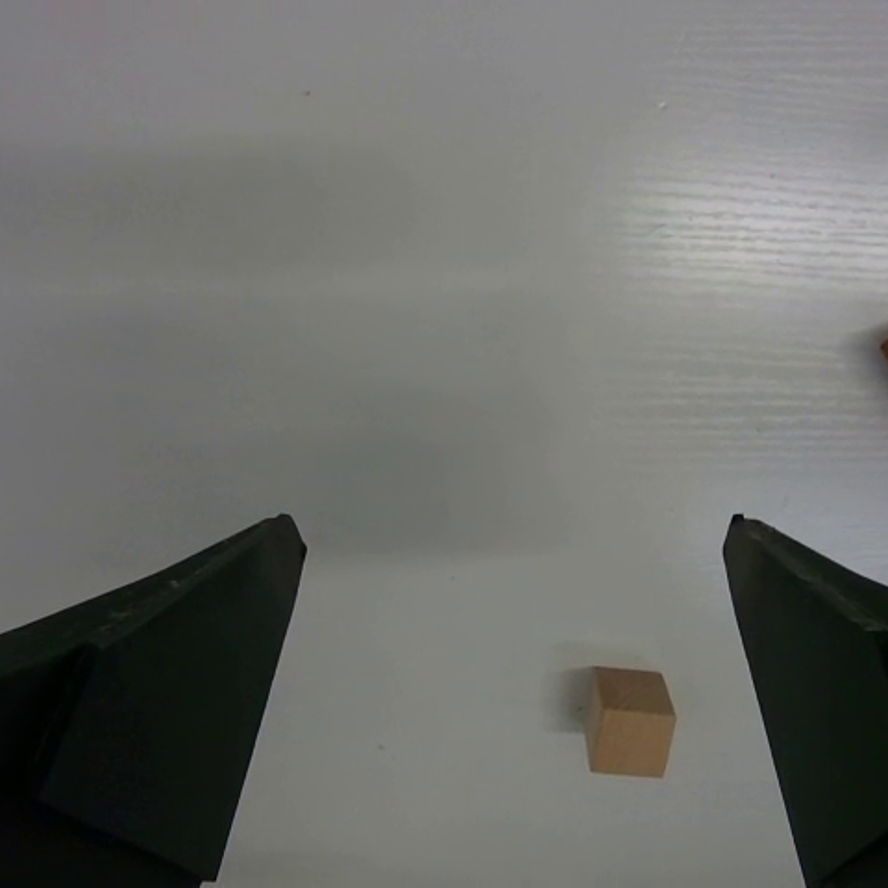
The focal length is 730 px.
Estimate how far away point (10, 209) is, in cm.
24.1
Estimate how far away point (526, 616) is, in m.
0.291
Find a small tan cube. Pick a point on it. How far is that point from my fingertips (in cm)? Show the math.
Where the fingertips would meet: pixel (508, 535), depth ≈ 14.9 cm
Small tan cube: pixel (631, 713), depth ≈ 27.4 cm
Ahead = object depth − fingertip depth = 27.4 − 14.9 = 12.5 cm
Right of the fingertips ≈ 4.1 cm
Down from the fingertips ≈ 8.3 cm
Distance = √(ahead² + right² + down²) = √(12.5² + 4.1² + 8.3²) = 15.6 cm
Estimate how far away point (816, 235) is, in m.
0.254
